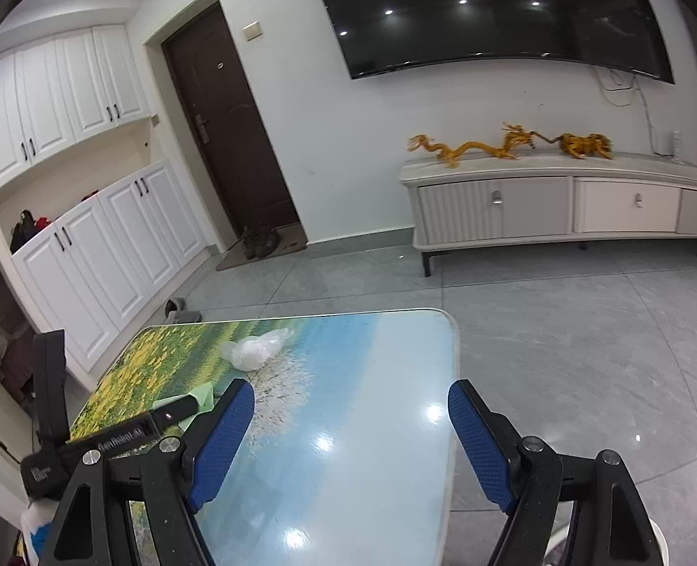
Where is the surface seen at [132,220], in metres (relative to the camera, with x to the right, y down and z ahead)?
(-1.458, -0.456, 1.619)

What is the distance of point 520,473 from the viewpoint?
60 mm

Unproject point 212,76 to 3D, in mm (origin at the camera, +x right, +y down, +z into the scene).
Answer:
(-1004, -1569, 1682)

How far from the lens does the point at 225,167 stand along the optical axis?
6.969 feet

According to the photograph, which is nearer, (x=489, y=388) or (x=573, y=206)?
(x=489, y=388)

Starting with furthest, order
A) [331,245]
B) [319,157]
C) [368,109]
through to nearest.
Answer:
1. [331,245]
2. [319,157]
3. [368,109]

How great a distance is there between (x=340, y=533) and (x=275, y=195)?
2.243 metres

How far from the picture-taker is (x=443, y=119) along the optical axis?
1056 millimetres

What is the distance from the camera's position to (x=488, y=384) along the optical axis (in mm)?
691

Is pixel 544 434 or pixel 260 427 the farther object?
pixel 544 434

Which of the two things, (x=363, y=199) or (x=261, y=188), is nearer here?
(x=363, y=199)

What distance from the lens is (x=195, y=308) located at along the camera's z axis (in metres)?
1.614

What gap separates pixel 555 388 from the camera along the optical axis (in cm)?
60.1

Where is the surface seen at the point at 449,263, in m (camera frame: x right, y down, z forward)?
(0.418, -0.082, 1.192)

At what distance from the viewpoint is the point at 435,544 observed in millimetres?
126

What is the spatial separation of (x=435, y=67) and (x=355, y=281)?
0.990 meters

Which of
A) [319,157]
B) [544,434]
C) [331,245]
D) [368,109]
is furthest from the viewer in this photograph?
[331,245]

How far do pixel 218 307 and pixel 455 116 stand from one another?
1.473 m

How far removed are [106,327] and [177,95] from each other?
1813 mm

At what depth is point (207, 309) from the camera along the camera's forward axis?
5.085 ft

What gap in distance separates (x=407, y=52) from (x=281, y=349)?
114.1 cm

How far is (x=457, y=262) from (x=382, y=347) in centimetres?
100.5

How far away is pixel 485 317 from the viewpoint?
2.922 feet
